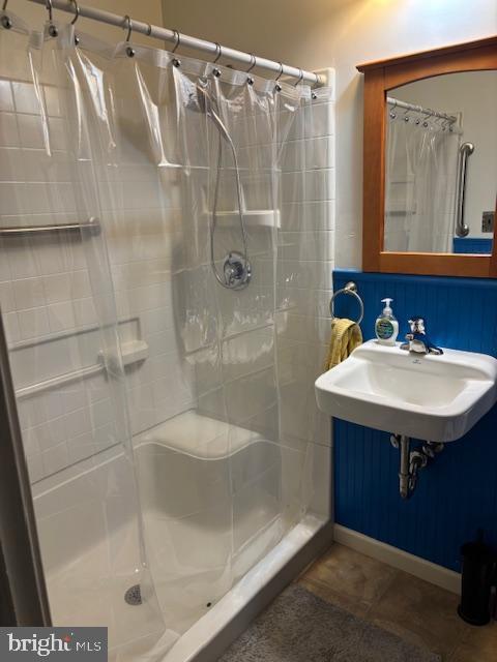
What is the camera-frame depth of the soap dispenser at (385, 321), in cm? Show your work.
Opposite edges: (386, 298), (386, 345)
Real size across the line of sight ≈ 17.1 cm
Apparent size = 345 − 298 = 47 px
Focal length ≈ 500 px
Depth = focal length × real size / apparent size = 500 × 17.1 / 47 = 181.9 cm
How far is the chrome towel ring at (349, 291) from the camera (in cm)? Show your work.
Opposite edges: (355, 283), (355, 322)
Real size across the line of sight ≈ 14.9 cm
Apparent size = 322 − 283 = 39 px
Depth = focal length × real size / apparent size = 500 × 14.9 / 39 = 191.0 cm
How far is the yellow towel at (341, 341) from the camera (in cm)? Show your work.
Opposite edges: (336, 318), (328, 370)
Real size across the line of sight ≈ 20.3 cm
Apparent size = √((336 − 328)² + (370 − 318)²) = 53 px
Depth = focal length × real size / apparent size = 500 × 20.3 / 53 = 191.5 cm
